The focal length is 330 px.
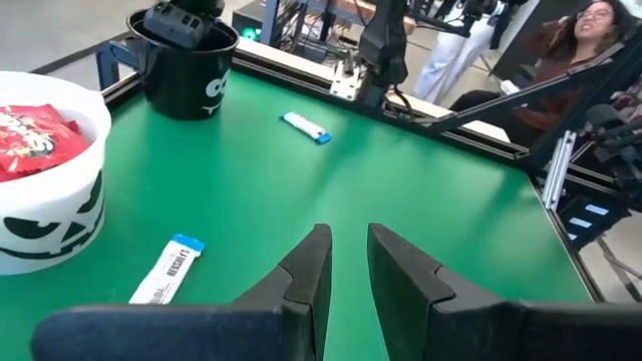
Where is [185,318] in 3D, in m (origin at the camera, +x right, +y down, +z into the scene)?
(-0.015, 0.015, 0.035)

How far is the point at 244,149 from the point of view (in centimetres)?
47.4

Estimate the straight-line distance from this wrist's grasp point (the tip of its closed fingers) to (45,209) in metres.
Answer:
0.247

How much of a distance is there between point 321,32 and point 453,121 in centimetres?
239.6

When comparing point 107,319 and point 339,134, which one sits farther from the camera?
point 339,134

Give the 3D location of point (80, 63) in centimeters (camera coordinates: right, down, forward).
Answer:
(-152.5, -75.4, 202.3)

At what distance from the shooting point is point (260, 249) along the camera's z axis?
357 millimetres

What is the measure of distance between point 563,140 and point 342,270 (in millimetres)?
521

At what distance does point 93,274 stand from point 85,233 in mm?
38

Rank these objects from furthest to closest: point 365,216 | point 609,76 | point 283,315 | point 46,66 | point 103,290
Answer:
point 46,66, point 609,76, point 365,216, point 103,290, point 283,315

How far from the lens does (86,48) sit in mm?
2174

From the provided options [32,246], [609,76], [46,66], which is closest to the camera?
[32,246]

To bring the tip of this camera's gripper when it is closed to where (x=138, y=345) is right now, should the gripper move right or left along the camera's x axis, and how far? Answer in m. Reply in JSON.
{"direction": "left", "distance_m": 0.031}

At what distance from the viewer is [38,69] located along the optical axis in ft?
6.119

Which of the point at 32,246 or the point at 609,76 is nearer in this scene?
the point at 32,246

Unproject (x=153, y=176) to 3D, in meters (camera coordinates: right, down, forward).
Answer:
(-0.204, -0.008, 0.390)

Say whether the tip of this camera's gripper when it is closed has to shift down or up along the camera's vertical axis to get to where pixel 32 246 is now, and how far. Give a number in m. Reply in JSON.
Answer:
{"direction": "down", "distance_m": 0.030}

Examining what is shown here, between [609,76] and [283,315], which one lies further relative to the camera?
[609,76]

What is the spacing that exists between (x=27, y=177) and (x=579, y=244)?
0.970 meters

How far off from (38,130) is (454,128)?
671 millimetres

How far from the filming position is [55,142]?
256 mm

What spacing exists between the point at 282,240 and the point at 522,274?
33.3cm

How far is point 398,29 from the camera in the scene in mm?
551

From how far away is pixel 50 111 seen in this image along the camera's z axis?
0.933ft

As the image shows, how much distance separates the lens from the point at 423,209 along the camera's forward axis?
48.7 centimetres

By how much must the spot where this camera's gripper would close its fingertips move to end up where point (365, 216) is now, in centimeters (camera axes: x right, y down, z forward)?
(4.8, 2.5, 33.3)

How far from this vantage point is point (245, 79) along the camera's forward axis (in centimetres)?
63.3
